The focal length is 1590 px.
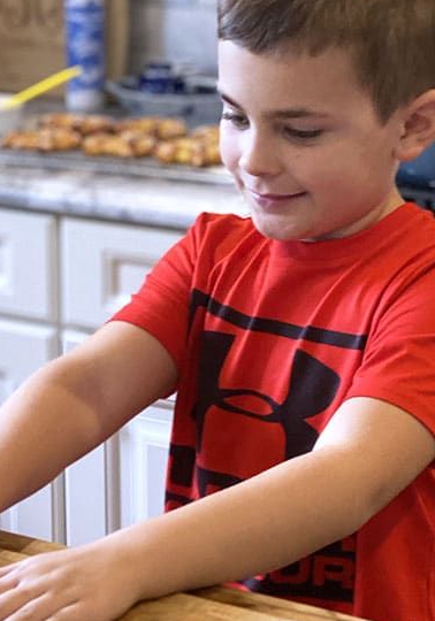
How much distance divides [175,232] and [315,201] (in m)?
0.96

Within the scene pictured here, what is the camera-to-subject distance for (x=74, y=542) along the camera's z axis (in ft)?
4.03

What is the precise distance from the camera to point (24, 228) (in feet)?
7.29

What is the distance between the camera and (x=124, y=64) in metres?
2.77

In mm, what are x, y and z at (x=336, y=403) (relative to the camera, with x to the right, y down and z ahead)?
(89, 69, 1191)

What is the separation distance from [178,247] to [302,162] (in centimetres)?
22

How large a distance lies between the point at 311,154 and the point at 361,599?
12.8 inches

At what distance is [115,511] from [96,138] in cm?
112

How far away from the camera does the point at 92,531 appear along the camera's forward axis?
48.5 inches

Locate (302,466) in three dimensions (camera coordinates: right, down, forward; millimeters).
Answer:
(56, 103, 1047)

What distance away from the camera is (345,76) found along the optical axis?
1.12 m

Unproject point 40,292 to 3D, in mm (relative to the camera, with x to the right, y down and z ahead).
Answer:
(-249, -25, 2232)

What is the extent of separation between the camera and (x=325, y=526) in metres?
1.04

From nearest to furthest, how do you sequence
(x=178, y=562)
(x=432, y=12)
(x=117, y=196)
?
1. (x=178, y=562)
2. (x=432, y=12)
3. (x=117, y=196)

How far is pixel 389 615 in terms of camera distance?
1170 mm

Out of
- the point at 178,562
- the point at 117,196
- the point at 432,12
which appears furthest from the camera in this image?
the point at 117,196

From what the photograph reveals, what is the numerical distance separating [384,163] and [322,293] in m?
0.12

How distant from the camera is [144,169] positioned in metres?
2.22

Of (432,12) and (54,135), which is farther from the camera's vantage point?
(54,135)

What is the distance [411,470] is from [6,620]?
33cm

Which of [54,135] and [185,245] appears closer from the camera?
[185,245]

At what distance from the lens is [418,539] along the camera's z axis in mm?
1170

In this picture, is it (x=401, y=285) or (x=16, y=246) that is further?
(x=16, y=246)
